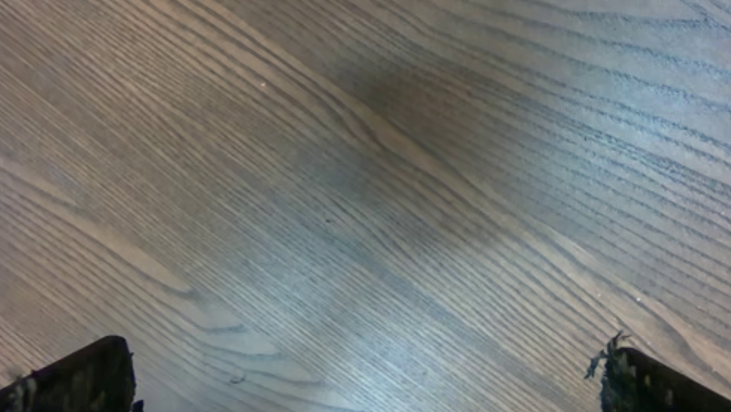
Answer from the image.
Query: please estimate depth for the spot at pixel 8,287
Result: 35.6 cm
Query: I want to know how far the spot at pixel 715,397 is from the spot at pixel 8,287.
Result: 42.4 cm
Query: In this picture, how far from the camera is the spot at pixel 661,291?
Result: 24.9 cm
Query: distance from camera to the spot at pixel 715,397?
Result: 7.0 cm
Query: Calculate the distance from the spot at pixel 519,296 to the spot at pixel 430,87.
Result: 12.4 cm
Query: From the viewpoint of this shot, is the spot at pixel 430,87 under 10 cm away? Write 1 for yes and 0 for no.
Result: 0
